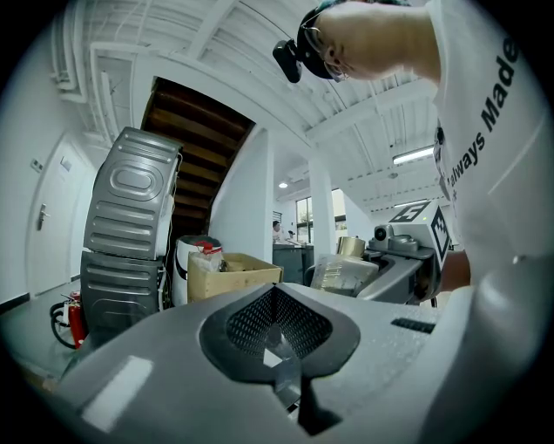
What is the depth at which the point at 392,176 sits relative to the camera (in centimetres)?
202.5

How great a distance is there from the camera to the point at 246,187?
158.0 centimetres

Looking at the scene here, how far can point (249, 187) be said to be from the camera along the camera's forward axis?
1.511m

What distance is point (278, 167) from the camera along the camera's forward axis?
2.808 metres

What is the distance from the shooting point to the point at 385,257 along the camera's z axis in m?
0.131

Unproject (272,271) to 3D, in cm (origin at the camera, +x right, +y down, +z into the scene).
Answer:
(-3.2, 33.5, 85.3)

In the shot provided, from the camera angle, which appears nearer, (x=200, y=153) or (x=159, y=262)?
(x=159, y=262)

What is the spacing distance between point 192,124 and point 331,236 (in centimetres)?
220.5

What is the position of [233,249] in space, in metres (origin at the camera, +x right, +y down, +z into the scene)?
(-0.531, 0.344, 1.557)

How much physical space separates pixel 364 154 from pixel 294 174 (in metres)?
1.601

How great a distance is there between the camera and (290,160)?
8.539 ft

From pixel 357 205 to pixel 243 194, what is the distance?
158.36 inches

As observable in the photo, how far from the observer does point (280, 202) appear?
4.637m

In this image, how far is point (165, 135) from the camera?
1.142m

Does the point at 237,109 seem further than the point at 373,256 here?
Yes

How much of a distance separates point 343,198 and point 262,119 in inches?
194.17

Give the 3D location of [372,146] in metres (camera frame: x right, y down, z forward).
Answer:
(1.699, -1.354, 1.849)

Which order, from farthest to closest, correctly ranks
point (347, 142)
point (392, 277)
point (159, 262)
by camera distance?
point (347, 142) > point (159, 262) > point (392, 277)

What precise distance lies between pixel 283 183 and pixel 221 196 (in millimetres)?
1859

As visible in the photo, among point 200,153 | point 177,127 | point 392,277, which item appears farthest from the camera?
point 200,153

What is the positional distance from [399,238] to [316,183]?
1874 millimetres

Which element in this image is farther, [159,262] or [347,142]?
[347,142]

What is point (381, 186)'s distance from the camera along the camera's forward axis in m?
3.251
